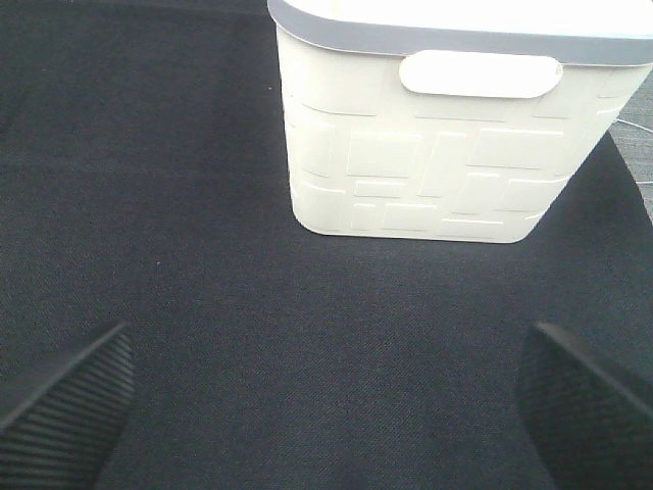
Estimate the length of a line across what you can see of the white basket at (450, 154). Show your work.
Physical size: about 20.5 cm
Edge pixels: (285, 121), (613, 121)
Apparent size = 613 - 285 = 328 px
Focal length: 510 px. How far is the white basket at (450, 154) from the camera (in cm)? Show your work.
Distance from the camera = focal length * physical size / apparent size = 510 * 20.5 / 328 = 31.9 cm
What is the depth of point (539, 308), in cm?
38.6
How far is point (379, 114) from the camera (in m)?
0.314
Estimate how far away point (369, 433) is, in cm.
32.3
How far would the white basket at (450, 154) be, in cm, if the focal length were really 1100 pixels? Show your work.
Distance from the camera = focal length * physical size / apparent size = 1100 * 20.5 / 328 = 68.8 cm
